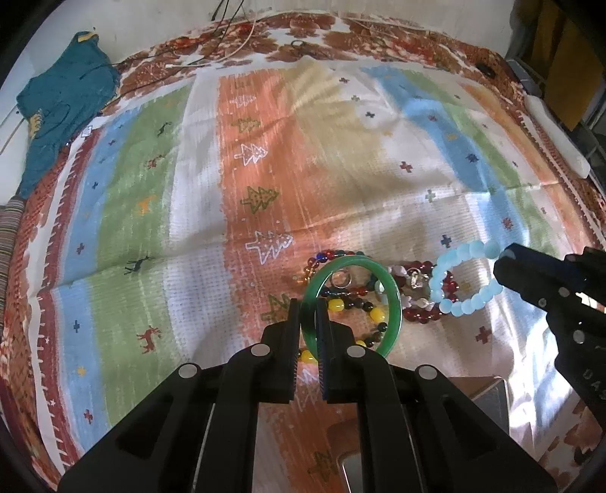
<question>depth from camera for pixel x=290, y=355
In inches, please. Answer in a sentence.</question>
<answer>Looking through the camera, pixel x=290, y=355 is about 3.1 in away.</answer>
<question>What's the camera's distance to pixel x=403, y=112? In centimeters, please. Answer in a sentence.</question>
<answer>The distance from the camera to pixel x=403, y=112 is 32.7 cm.</answer>
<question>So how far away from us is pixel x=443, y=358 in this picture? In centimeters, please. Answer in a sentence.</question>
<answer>Looking through the camera, pixel x=443, y=358 is about 18.3 cm away.</answer>
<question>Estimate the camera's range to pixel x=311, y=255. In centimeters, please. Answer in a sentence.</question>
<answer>Along the camera's viewing axis, pixel x=311, y=255 is 21.8 cm out.</answer>
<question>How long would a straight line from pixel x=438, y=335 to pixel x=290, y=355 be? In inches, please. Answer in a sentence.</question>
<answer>The distance of pixel x=438, y=335 from pixel x=290, y=355 is about 7.3 in.</answer>
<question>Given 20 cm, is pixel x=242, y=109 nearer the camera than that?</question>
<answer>No.</answer>
